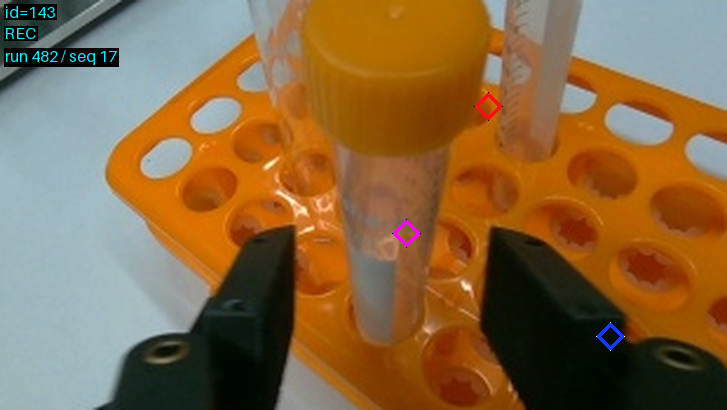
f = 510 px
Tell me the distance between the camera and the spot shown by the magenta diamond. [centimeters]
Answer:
7.8 cm
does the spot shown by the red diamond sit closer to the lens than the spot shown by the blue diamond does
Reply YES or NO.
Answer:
NO
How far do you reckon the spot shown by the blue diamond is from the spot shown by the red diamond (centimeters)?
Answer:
10.3 cm
